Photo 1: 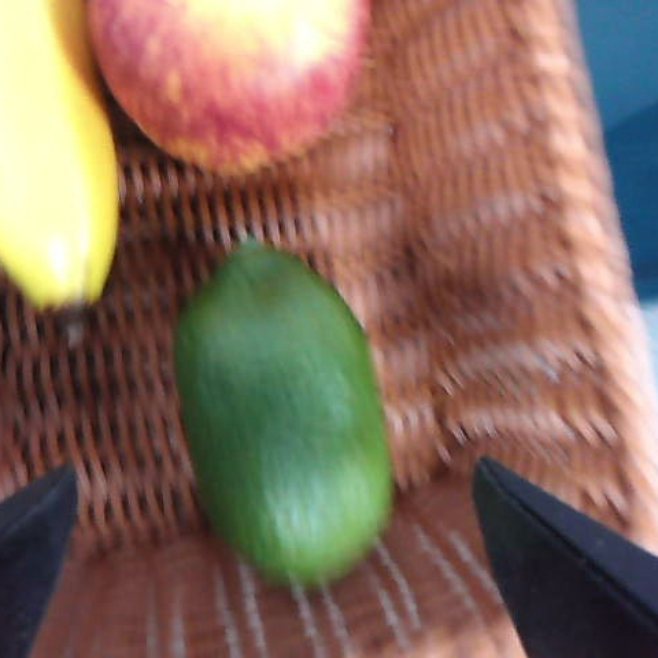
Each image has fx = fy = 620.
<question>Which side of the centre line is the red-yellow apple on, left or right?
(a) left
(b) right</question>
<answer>a</answer>
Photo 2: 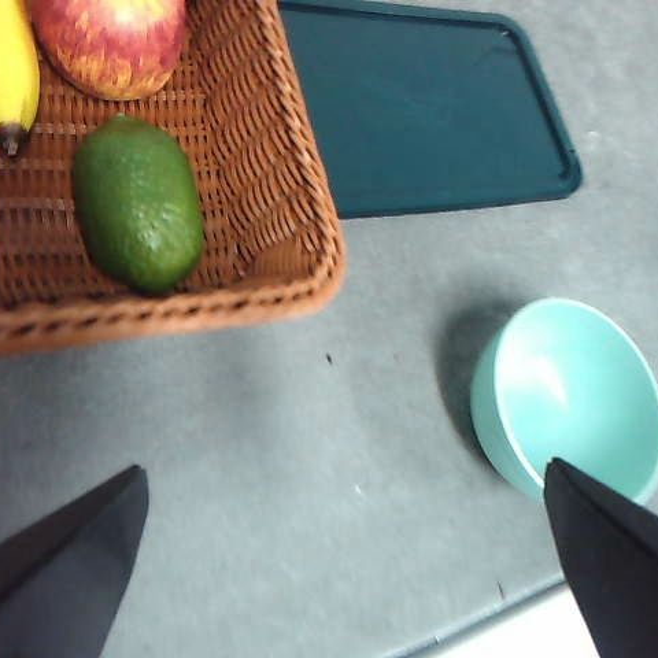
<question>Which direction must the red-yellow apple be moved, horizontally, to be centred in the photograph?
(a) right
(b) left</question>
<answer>a</answer>
